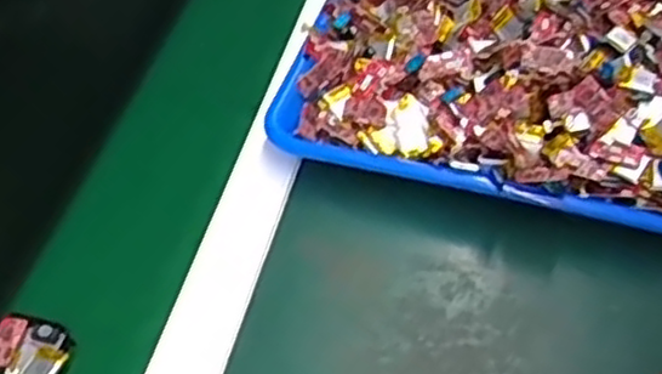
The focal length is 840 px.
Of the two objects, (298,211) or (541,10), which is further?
(541,10)

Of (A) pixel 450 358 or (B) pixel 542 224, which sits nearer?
(A) pixel 450 358

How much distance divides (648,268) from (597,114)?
0.313 ft

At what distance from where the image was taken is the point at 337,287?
488mm

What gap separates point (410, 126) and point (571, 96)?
100 millimetres

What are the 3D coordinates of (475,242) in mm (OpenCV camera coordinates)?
(88, 34, 506)

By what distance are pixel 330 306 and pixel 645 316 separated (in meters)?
0.184

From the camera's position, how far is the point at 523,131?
0.515 metres

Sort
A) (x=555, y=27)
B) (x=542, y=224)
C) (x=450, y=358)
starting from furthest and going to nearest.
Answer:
(x=555, y=27) > (x=542, y=224) > (x=450, y=358)

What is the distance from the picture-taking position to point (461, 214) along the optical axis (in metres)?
0.510

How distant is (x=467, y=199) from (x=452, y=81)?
9.1 centimetres

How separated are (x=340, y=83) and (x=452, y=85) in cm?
7.6

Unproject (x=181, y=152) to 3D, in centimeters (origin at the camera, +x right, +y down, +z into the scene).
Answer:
(-10.1, -2.3, 57.4)

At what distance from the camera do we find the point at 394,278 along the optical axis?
0.494 metres

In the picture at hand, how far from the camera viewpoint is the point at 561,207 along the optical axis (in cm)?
49.4

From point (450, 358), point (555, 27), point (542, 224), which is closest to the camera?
point (450, 358)

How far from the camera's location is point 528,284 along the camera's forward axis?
1.613ft

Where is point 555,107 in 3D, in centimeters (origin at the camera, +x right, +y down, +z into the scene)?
(13.6, -4.8, 50.7)

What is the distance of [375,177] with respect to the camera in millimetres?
524

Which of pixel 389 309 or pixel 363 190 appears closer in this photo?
pixel 389 309

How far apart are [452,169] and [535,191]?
0.169 feet

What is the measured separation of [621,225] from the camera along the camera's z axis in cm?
48.8

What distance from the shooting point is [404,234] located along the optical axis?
1.673ft
